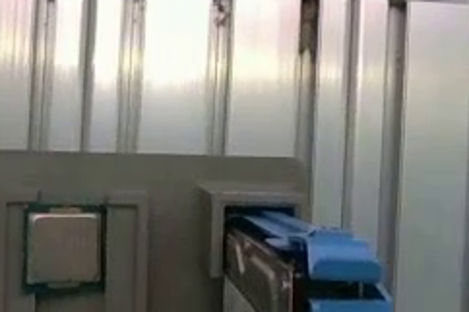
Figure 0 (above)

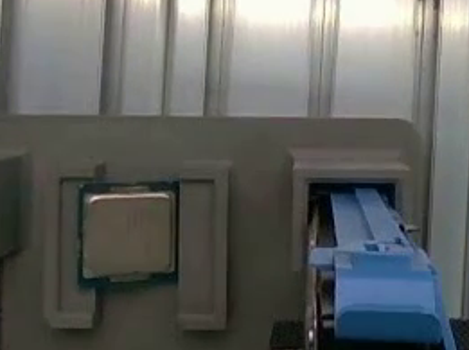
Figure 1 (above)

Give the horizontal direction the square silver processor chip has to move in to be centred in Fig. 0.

right

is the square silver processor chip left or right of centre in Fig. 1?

left

